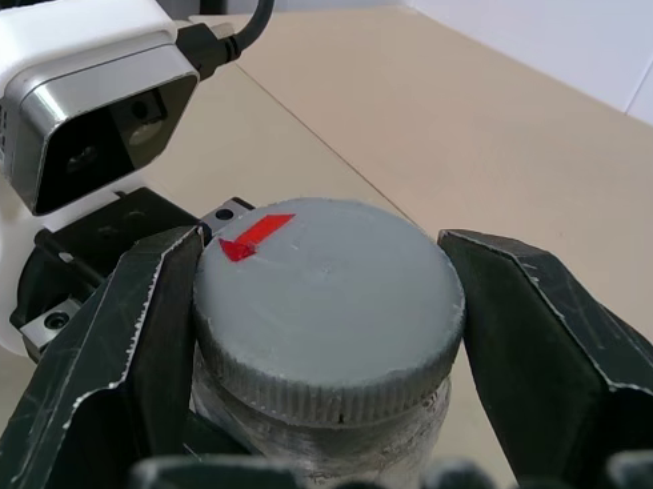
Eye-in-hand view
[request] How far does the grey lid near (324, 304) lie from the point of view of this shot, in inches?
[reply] It's 3.5 inches away.
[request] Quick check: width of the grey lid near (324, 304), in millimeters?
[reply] Maybe 44 millimeters.
